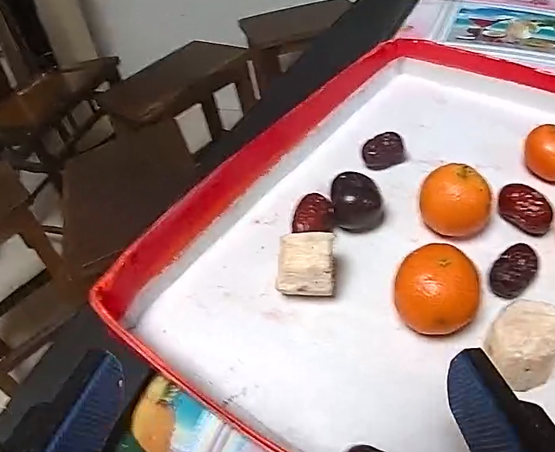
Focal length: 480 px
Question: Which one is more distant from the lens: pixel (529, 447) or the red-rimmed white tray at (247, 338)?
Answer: the red-rimmed white tray at (247, 338)

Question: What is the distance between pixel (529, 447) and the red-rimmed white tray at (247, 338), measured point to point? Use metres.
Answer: 0.145 metres

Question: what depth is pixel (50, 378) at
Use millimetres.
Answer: 211 millimetres

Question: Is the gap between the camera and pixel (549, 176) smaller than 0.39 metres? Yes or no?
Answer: yes

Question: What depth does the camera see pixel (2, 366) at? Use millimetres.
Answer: 1029 millimetres

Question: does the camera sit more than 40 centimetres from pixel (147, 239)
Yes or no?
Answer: no

